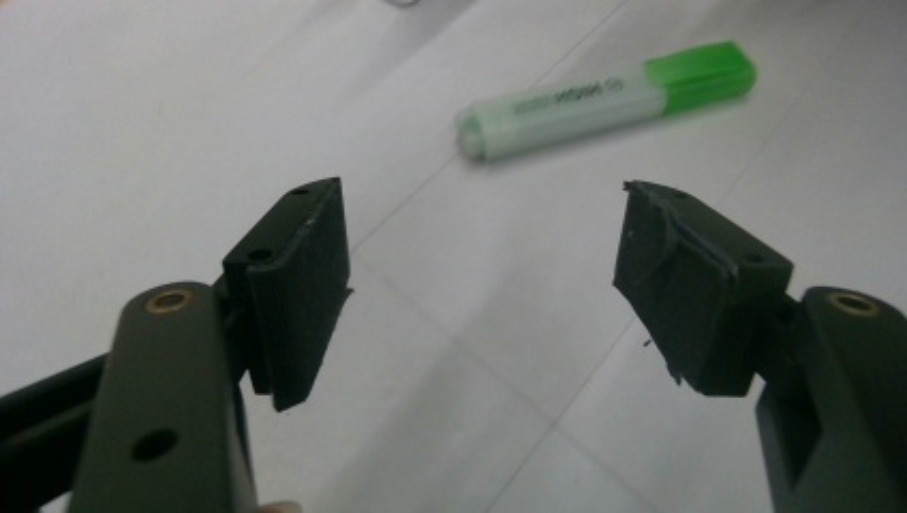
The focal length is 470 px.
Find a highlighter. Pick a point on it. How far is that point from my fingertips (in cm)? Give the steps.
Where the fingertips would meet: pixel (474, 236), depth ≈ 10.8 cm
Highlighter: pixel (608, 99), depth ≈ 18.1 cm
Forward = object depth - fingertip depth = 18.1 - 10.8 = 7.3 cm
Right of the fingertips ≈ 5.6 cm
Down from the fingertips ≈ -5.7 cm
Total distance = √(forward² + right² + down²) = √(7.3² + 5.6² + (-5.7)²) = 10.8 cm
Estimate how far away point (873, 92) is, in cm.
18.8
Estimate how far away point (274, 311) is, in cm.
7.8
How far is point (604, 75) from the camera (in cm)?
18.7
